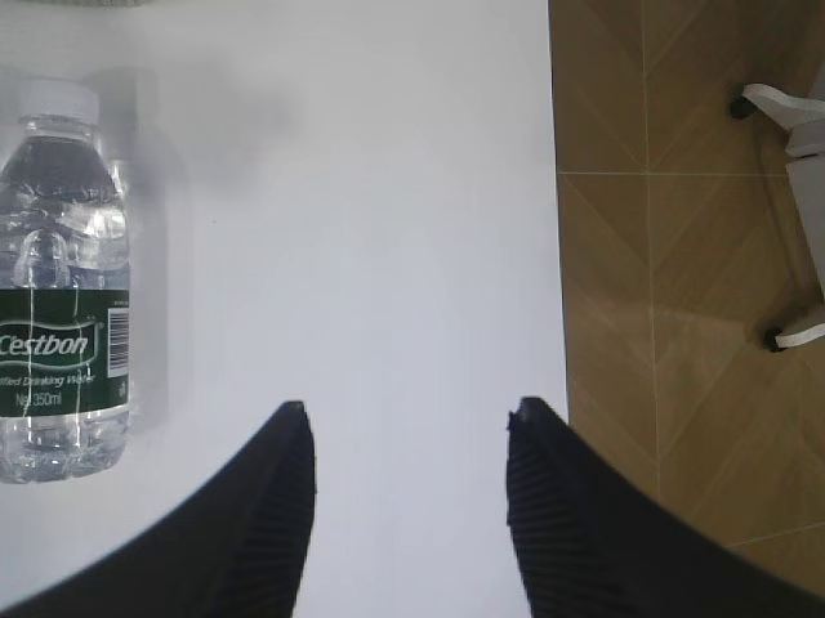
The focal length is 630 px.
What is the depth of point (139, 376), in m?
0.336
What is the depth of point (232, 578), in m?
0.068
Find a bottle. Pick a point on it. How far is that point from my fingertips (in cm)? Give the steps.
Where the fingertips would meet: at (409, 417), depth ≈ 12.1 cm
Bottle: at (65, 238), depth ≈ 27.7 cm
Forward = object depth - fingertip depth = 27.7 - 12.1 = 15.6 cm
Right of the fingertips ≈ -15.1 cm
Down from the fingertips ≈ -4.5 cm
Straight-line distance = √(forward² + right² + down²) = √(15.6² + (-15.1)² + (-4.5)²) = 22.2 cm
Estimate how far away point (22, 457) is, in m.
0.269
